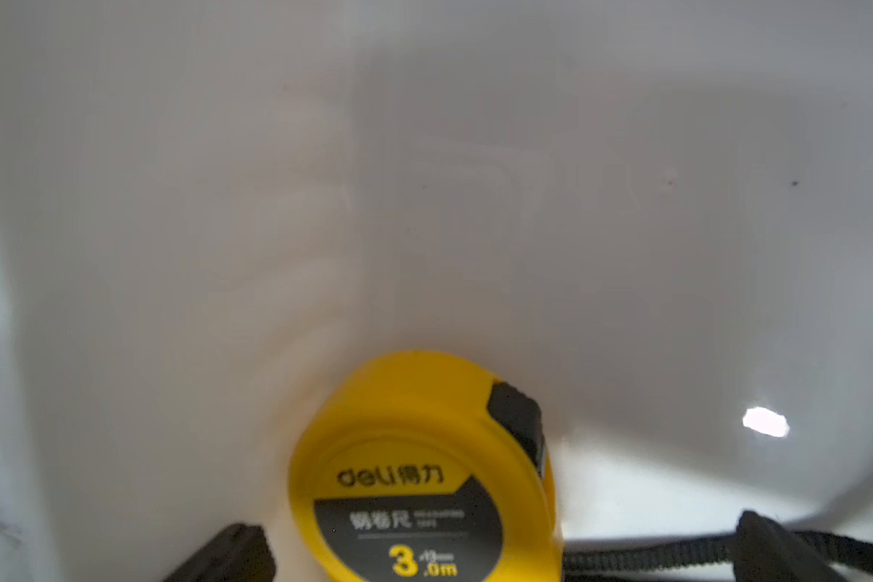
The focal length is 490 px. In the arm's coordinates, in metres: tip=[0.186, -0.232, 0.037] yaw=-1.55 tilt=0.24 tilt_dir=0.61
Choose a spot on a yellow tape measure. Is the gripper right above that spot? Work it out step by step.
Yellow tape measure: at (420, 476)
Where the gripper would land: (502, 544)
Gap right in the picture ≈ -0.016 m
Gap up in the picture ≈ 0.013 m
Picture right, in the arm's axes = (cos(yaw), sin(yaw)) = (cos(-1.55), sin(-1.55)) = (0.021, -1.000)
Picture up, in the arm's axes = (-sin(yaw), cos(yaw)) = (1.000, 0.021)
Move = gap right × picture right + gap up × picture up = -0.016 × (0.021, -1.000) + 0.013 × (1.000, 0.021) = (0.013, 0.016) m
Target = tip + move = (0.186, -0.232) + (0.013, 0.016) = (0.199, -0.216) m
Length of the move = √(0.013² + 0.016²) = 0.021 m
Lined up (within 0.02 m)? 0.021 ≥ 0.02, so no
